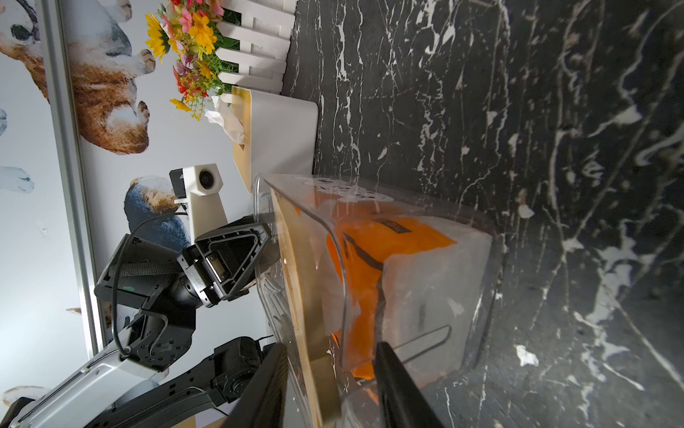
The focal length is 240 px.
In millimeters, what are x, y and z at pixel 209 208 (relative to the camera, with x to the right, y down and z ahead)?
(-148, -9, 288)

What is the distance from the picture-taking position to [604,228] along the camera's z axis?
10.2cm

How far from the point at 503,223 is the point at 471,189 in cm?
2.7

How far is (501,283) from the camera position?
0.140m

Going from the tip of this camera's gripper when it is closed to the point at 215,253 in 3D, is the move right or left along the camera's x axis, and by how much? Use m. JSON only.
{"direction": "left", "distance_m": 0.128}

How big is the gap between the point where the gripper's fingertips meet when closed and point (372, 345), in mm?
28

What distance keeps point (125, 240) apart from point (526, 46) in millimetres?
408

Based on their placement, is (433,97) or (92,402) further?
(92,402)

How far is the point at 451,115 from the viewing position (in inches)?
6.38

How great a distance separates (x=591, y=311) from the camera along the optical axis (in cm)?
10.7

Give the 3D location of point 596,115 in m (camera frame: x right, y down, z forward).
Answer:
(0.114, -0.040, 0.102)

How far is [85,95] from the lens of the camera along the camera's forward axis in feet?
1.734

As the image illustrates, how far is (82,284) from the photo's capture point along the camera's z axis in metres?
0.553

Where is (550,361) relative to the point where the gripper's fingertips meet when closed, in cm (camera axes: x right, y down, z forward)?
(11.1, 1.8, 2.6)

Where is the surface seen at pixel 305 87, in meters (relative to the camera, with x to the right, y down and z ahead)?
(-0.042, -0.192, 0.380)

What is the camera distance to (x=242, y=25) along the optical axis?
1.275 feet

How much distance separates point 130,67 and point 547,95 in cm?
77.0

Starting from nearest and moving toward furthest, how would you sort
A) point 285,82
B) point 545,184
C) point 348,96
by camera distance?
point 545,184, point 348,96, point 285,82

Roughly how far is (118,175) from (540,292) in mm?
772

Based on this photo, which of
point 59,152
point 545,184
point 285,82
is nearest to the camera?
point 545,184

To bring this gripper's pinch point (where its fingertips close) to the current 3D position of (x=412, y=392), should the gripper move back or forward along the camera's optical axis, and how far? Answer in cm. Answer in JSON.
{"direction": "back", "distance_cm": 2.8}

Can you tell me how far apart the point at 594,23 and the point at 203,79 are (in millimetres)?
514

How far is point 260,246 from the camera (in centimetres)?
24.6

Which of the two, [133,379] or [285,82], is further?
[285,82]

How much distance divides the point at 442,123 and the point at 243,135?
11.15 inches

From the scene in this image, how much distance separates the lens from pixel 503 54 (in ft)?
0.433
